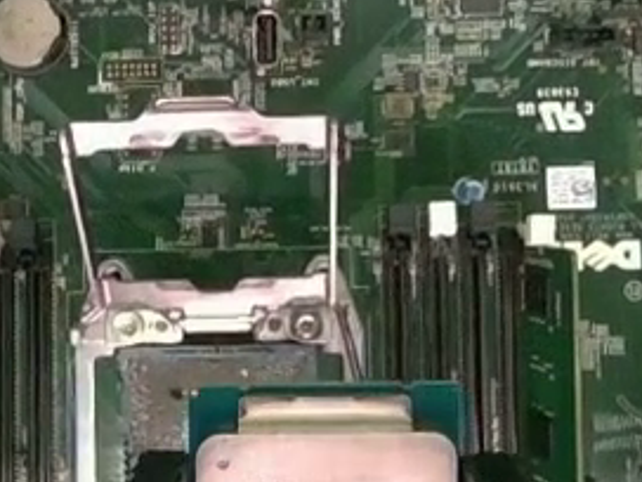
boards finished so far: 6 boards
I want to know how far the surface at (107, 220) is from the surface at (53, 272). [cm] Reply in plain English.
The surface at (107, 220) and the surface at (53, 272) sit about 2.0 centimeters from each other.
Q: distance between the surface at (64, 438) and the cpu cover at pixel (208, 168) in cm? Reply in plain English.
The cpu cover at pixel (208, 168) lies at a distance from the surface at (64, 438) of about 8.0 centimeters.
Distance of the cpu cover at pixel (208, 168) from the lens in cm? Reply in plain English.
Along the camera's viewing axis, the cpu cover at pixel (208, 168) is 24.8 centimeters out.
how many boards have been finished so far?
6 boards have been finished so far.
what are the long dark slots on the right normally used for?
they're used for plugging in memory modules.
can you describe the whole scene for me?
it's a view of a green circuit board with a metal socket frame flipped open. a processor with a shiny metal top is in front of the socket, with dark memory slots on both sides. there's a round coin battery in the top left corner and some upside-down white print on the right.
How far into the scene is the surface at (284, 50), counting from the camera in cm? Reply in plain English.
The surface at (284, 50) has a depth from the camera of 24.8 centimeters.
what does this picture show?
a processor being held over an open cpu socket on a green dell motherboard.
